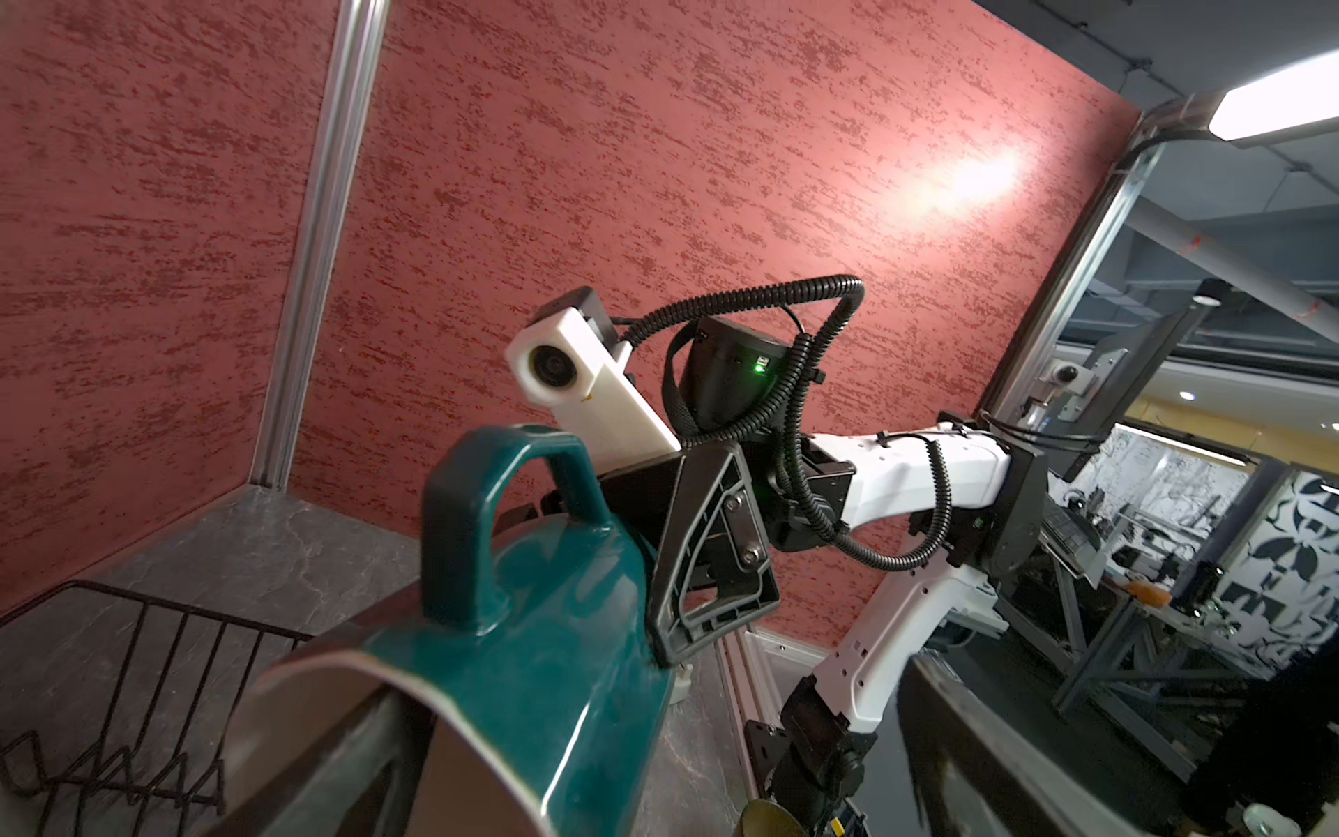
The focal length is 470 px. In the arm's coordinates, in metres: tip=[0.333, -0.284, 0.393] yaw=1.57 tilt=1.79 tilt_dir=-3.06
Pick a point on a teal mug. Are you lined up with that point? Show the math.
Teal mug: at (513, 643)
Going straight down, the gripper lands at: (625, 774)
Offset right in the image ≈ -0.031 m
Offset up in the image ≈ 0.005 m
Image right, in the arm's axes = (cos(yaw), sin(yaw)) = (cos(1.57), sin(1.57)) = (0.001, 1.000)
Image up, in the arm's axes = (-sin(yaw), cos(yaw)) = (-1.000, 0.001)
Move = offset right × image right + offset up × image up = -0.031 × (0.001, 1.000) + 0.005 × (-1.000, 0.001) = (-0.005, -0.031) m
Goal = tip + move = (0.333, -0.284) + (-0.005, -0.031) = (0.328, -0.315) m
Length of the move = √((-0.005)² + (-0.031)²) = 0.031 m
Lined up (within 0.02 m)? 0.031 ≥ 0.02, so no
